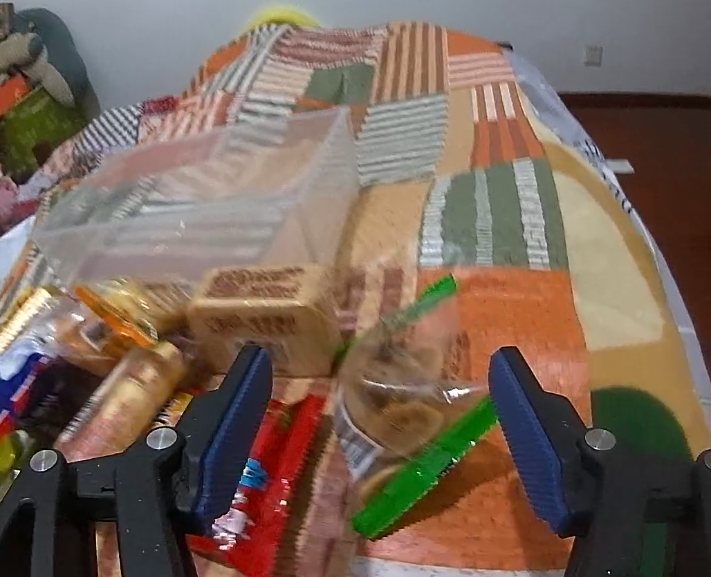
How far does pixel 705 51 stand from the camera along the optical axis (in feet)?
4.109

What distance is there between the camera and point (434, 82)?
0.589 meters

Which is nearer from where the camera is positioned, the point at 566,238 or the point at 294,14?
the point at 566,238

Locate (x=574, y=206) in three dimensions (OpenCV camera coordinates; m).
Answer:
(0.159, -0.057, 0.278)

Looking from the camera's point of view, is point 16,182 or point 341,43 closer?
point 341,43

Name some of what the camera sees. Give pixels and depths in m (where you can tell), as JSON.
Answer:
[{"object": "clear plastic bin", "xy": [197, 201]}, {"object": "tan snack box", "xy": [263, 318], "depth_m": 0.211}, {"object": "red packet", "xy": [266, 484], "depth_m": 0.158}]

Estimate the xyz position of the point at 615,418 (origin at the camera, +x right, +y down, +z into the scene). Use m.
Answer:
(0.122, 0.065, 0.170)

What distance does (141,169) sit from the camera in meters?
0.403

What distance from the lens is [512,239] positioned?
270mm

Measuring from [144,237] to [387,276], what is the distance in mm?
163

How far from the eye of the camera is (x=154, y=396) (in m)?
0.188

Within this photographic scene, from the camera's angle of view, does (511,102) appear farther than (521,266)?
Yes

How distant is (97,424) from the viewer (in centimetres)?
16.7

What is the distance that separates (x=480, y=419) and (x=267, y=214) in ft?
0.504

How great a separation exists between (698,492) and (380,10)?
5.417 feet

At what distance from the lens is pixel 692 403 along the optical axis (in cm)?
17.0

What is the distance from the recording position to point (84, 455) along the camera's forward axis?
15.5 cm

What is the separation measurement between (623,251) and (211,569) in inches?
12.06
